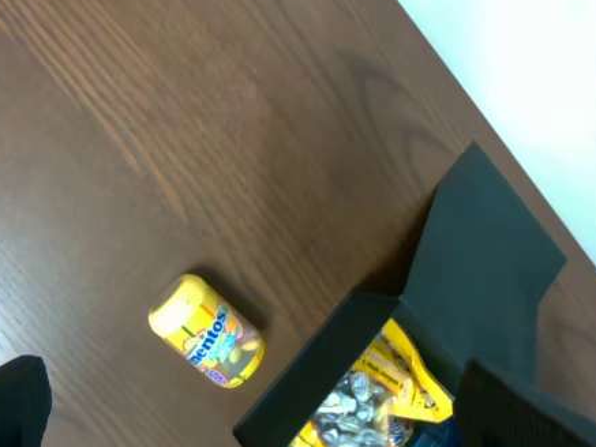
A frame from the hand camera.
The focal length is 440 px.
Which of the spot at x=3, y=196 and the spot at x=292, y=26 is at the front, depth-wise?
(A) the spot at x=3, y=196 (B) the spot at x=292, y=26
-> (A) the spot at x=3, y=196
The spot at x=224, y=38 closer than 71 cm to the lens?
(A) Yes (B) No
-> (A) Yes
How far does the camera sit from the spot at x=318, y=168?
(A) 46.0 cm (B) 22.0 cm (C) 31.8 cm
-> (A) 46.0 cm
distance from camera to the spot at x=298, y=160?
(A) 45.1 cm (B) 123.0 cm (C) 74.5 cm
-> (A) 45.1 cm
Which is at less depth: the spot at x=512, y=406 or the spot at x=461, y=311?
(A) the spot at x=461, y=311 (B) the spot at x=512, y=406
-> (B) the spot at x=512, y=406
